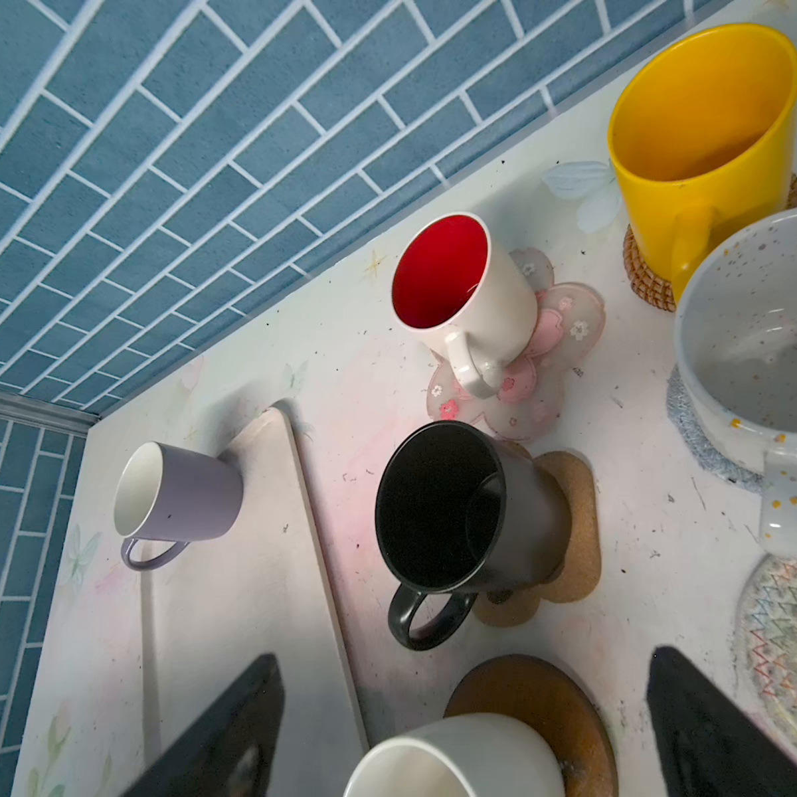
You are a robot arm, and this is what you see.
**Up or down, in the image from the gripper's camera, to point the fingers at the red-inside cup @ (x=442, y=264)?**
Up.

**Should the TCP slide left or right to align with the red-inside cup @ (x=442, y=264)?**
Left.

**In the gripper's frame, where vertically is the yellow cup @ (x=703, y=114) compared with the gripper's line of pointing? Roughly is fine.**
Up: 0.12 meters.

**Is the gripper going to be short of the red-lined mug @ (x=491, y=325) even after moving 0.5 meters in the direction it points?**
No.

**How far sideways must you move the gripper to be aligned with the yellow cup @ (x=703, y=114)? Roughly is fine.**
Right: 0.14 meters.

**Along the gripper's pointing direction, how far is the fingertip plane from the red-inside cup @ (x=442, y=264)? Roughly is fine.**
About 0.29 meters.

